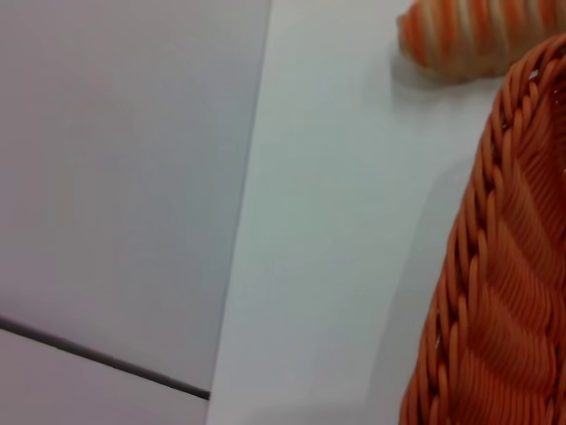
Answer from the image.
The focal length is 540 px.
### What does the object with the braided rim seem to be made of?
Woven wicker or plastic strands

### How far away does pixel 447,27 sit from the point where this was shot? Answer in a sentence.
Pixel 447,27 lies at roughly 29.7 cm from the camera.

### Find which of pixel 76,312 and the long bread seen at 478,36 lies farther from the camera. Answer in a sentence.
Comparing the long bread seen at 478,36 and pixel 76,312, the more distant object is the long bread seen at 478,36.

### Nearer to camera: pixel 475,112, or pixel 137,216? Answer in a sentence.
Between pixel 475,112 and pixel 137,216, the one that comes first in depth is pixel 137,216.

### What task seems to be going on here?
The robot seems to be moving an item into or out of a container on a table.

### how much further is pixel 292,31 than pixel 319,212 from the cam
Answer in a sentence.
Compared with pixel 319,212, pixel 292,31 is farther from the lens by 8.0 cm.

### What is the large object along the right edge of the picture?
It is an orange-brown woven basket.

